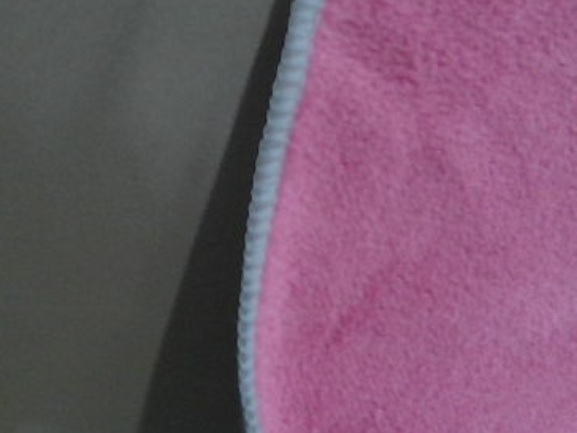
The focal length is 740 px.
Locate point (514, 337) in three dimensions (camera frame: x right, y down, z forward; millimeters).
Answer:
(57, 30, 193)

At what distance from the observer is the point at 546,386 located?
203 millimetres

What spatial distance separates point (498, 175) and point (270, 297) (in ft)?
0.210

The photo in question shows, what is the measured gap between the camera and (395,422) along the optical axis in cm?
18.0

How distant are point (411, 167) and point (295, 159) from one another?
0.097 feet

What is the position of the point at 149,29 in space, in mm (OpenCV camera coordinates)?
(-26, -35, 134)

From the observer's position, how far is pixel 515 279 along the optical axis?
188mm

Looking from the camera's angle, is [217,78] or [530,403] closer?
[217,78]

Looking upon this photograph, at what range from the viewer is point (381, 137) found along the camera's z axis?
0.160 m

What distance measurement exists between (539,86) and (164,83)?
0.303ft

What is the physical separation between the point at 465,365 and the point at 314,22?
94 mm

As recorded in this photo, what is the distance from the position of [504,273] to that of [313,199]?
59 millimetres

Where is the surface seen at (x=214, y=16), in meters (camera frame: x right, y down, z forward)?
(-0.014, -0.038, 0.139)

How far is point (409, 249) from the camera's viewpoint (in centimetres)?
17.1

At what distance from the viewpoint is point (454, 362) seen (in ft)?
0.608

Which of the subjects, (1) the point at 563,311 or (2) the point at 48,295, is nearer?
(2) the point at 48,295

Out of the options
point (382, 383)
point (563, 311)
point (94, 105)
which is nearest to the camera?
point (94, 105)

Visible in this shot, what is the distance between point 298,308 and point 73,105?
6.4cm

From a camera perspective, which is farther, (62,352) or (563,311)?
(563,311)

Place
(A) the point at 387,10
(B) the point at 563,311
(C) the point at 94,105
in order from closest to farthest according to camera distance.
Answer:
(C) the point at 94,105 → (A) the point at 387,10 → (B) the point at 563,311

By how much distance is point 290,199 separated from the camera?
0.153 m

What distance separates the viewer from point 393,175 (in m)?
0.164

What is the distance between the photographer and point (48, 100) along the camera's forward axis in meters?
0.129
